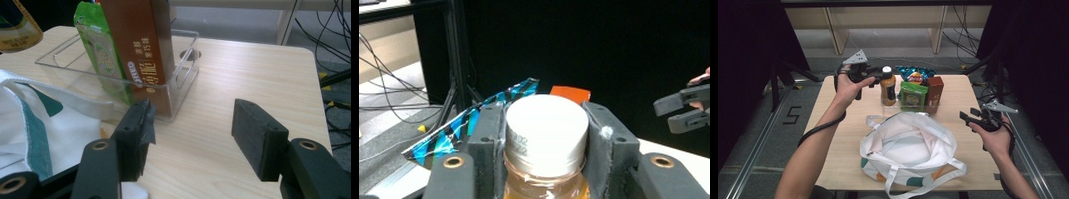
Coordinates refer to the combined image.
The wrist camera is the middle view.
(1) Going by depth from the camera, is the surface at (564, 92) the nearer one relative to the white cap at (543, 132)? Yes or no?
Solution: No.
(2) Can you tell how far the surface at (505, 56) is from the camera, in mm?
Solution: 1344
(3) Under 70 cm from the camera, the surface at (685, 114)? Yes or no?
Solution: Yes.
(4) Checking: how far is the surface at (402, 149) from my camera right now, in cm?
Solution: 141.3
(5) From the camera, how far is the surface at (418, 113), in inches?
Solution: 69.1
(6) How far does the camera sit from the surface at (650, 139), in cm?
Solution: 120.1
